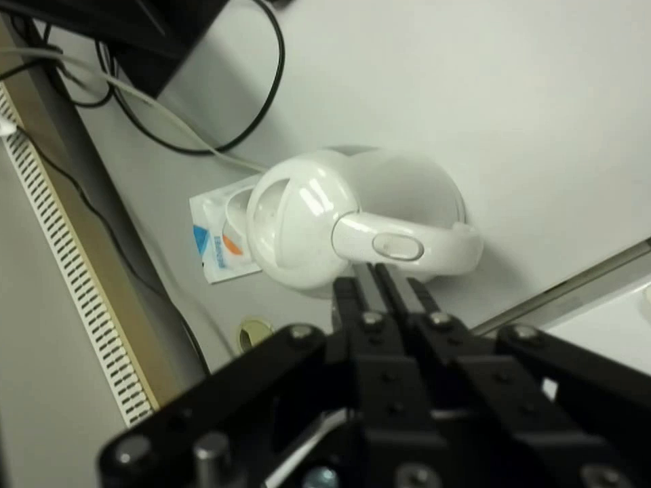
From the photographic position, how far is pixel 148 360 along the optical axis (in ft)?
2.137

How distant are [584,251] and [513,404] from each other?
1.651 feet

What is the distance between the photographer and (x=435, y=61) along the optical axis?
59.7 cm

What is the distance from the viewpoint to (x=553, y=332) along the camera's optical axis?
0.426 m

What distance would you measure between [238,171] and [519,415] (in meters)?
0.714

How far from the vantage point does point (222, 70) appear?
0.757 m

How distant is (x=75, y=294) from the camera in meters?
0.695

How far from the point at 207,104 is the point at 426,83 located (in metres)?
0.353

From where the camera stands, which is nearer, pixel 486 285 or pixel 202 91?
pixel 486 285

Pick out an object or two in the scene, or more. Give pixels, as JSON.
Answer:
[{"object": "power cord", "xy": [101, 217]}]

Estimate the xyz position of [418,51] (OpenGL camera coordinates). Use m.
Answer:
(0.109, 0.230, -0.606)

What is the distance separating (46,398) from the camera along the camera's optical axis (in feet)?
1.946

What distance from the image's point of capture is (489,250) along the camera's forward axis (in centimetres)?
58.5

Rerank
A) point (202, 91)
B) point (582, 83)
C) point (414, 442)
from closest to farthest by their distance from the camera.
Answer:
point (414, 442) → point (582, 83) → point (202, 91)

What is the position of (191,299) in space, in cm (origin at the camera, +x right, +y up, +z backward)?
(-23.1, -9.5, -84.1)

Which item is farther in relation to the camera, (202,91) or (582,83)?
(202,91)

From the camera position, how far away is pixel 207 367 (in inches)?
32.54

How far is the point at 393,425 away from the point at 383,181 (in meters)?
0.376
